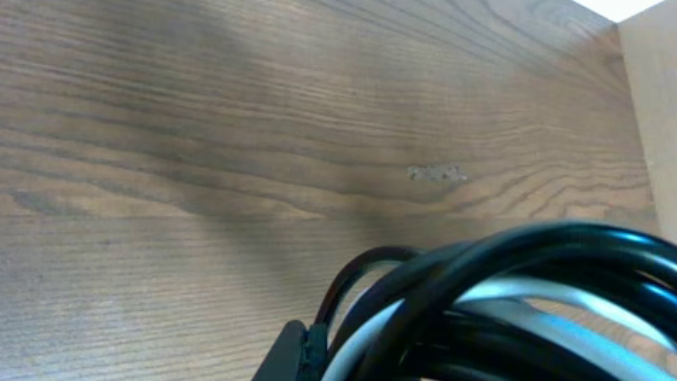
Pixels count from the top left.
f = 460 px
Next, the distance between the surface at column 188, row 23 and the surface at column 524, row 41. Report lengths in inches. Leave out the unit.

18.0

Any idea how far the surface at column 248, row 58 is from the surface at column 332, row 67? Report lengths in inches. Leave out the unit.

3.2

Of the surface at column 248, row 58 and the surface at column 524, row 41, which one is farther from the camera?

surface at column 524, row 41

